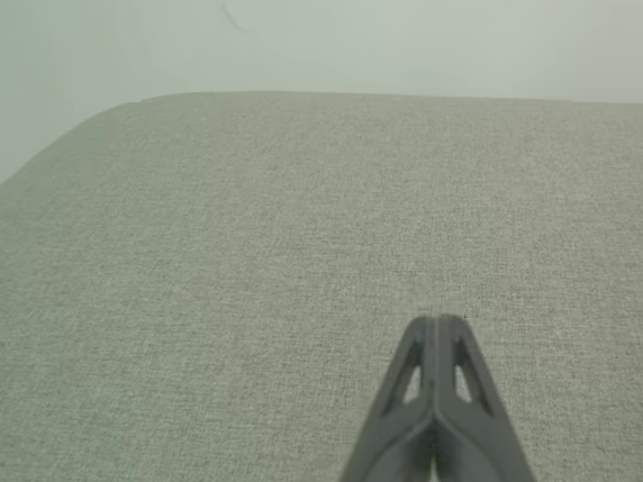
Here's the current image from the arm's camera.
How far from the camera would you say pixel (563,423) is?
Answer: ~18 cm
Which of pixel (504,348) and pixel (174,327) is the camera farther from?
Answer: pixel (174,327)
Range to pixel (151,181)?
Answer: ~36 cm
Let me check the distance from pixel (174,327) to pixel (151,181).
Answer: ~14 cm
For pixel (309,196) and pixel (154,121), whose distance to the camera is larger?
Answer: pixel (154,121)
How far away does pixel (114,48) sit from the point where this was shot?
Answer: ~67 cm
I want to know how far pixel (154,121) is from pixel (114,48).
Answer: ~27 cm
